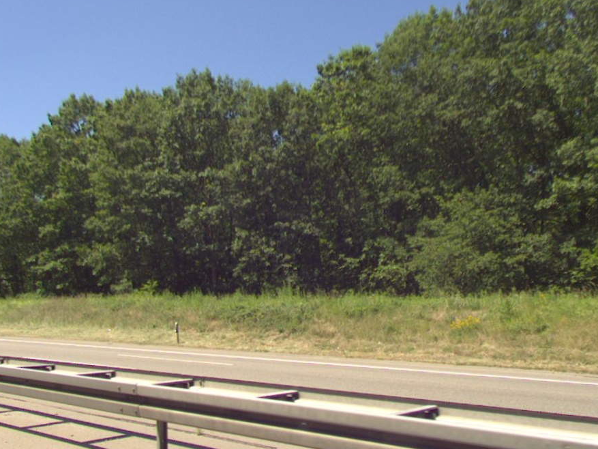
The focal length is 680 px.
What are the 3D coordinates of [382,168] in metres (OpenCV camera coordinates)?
(5.66, -3.71, 47.57)

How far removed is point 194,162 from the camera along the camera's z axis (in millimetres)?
58950

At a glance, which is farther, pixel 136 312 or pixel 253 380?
pixel 136 312

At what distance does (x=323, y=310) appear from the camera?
33498 millimetres

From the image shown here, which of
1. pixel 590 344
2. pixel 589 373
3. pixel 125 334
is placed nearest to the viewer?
pixel 589 373

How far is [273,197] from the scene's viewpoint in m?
60.2

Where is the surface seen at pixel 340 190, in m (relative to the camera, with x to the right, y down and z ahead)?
(3.86, -3.07, 64.73)

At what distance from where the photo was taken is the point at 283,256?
51.1 meters

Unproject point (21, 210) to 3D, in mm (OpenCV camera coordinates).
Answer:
(-28057, -1392, 68168)

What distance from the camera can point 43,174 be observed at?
6938cm

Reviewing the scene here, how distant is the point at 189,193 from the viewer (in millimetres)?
55293

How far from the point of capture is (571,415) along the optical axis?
34.9ft

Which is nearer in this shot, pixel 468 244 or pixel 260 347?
pixel 260 347

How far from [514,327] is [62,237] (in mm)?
55994

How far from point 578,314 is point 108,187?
43.2 metres

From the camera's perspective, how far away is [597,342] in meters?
23.8

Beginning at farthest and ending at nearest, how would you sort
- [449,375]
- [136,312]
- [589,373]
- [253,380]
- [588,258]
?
[136,312] → [588,258] → [589,373] → [449,375] → [253,380]

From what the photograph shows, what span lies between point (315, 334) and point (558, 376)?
12468 millimetres

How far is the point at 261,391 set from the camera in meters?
13.3

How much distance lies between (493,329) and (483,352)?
1.63m

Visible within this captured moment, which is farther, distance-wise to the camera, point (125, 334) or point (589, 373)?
point (125, 334)

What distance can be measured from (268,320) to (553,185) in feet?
53.6

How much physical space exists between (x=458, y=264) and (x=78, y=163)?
45163mm
